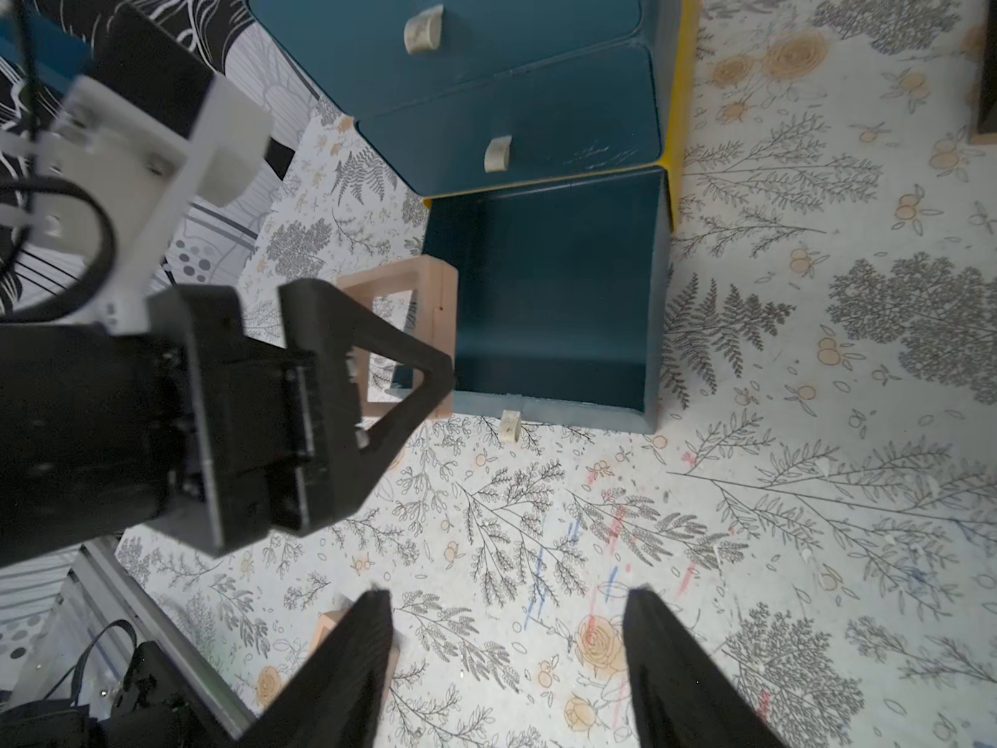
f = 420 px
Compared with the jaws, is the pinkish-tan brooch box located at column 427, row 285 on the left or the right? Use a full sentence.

For alignment with the pinkish-tan brooch box located at column 427, row 285, the direction of travel is left.

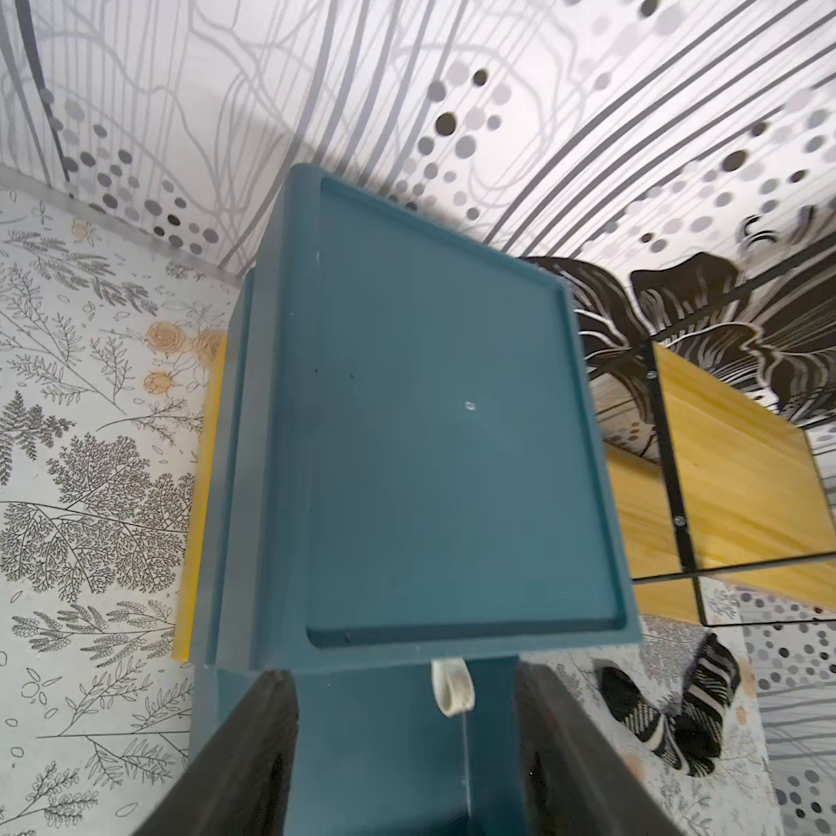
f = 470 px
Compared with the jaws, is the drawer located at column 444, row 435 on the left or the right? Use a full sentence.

For alignment with the drawer located at column 444, row 435, the direction of travel is right.

